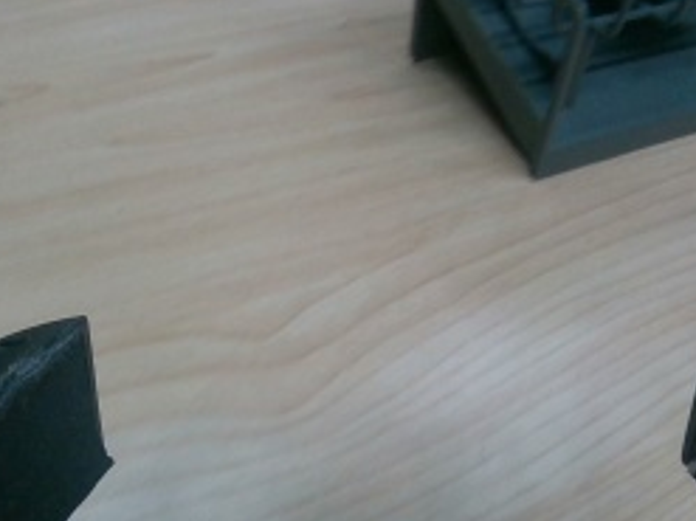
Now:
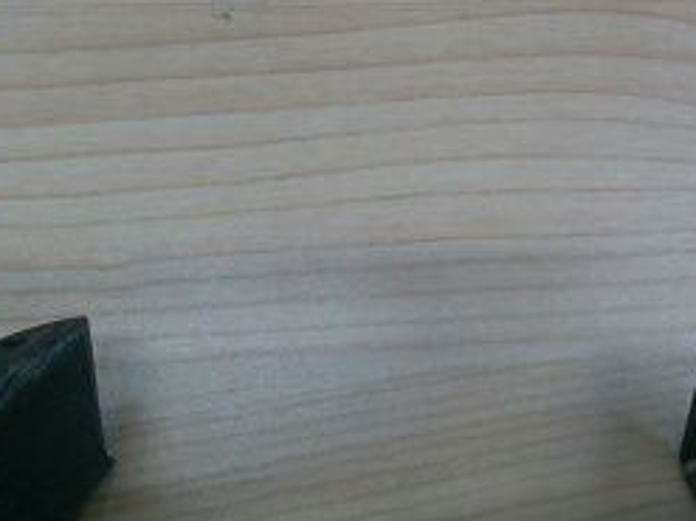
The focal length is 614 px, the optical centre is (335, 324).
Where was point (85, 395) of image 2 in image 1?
on the gripper
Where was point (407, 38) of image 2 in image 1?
out of view
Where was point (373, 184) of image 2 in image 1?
out of view
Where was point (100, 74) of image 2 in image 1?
out of view
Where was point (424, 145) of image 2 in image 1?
out of view
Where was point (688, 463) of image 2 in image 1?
on the gripper
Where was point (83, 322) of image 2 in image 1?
on the gripper
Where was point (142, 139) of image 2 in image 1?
out of view
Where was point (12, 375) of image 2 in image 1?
on the gripper
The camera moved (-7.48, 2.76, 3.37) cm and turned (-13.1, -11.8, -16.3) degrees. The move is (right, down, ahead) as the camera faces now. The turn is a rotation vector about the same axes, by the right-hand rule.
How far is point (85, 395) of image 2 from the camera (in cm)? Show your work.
Same point in image 1: it moves with the camera, so can't triangulate
Depth ≈ 8.0 cm
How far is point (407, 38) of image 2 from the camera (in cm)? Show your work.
Same point in image 1: out of view, so can't triangulate
Depth ≈ 13.6 cm
